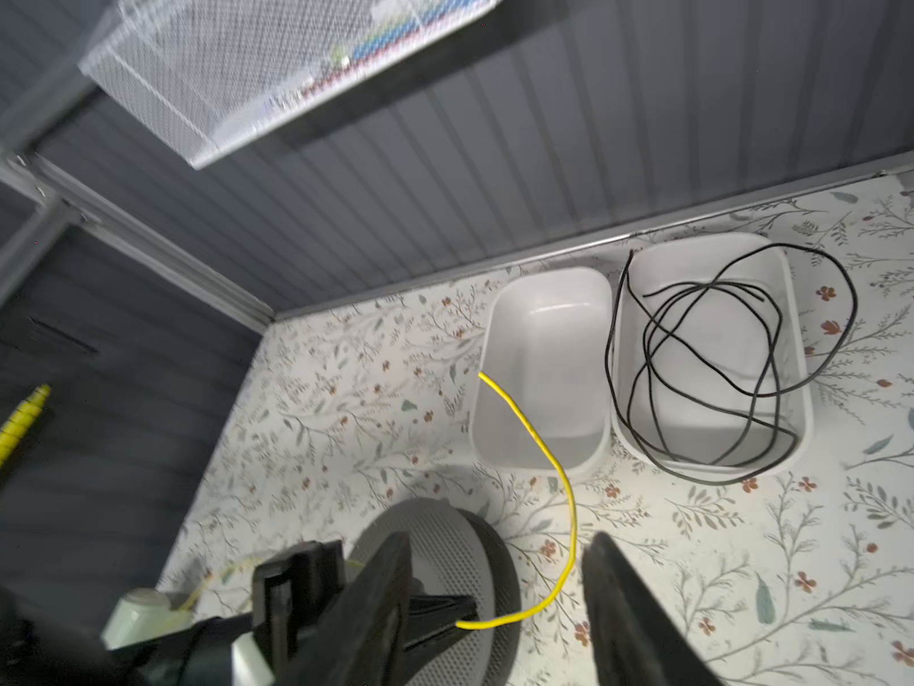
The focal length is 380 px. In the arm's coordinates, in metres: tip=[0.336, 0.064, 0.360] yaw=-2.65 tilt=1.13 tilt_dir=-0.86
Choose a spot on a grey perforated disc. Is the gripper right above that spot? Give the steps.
Grey perforated disc: pixel (452, 570)
Going straight down, the gripper lands at: (651, 602)
Error right in the image ≈ -0.178 m
Error up in the image ≈ 0.028 m
Image right, in the arm's axes = (cos(yaw), sin(yaw)) = (cos(-2.65), sin(-2.65)) = (-0.882, -0.472)
Image up, in the arm's axes = (-sin(yaw), cos(yaw)) = (0.472, -0.882)
Move = error right * image right + error up * image up = -0.178 * (-0.882, -0.472) + 0.028 * (0.472, -0.882) = (0.170, 0.059) m
New position = tip + move = (0.336, 0.064) + (0.170, 0.059) = (0.506, 0.123) m
Length of the move = sqrt(0.170^2 + 0.059^2) = 0.180 m
Lined up (within 0.02 m)? 0.180 >= 0.02, so no
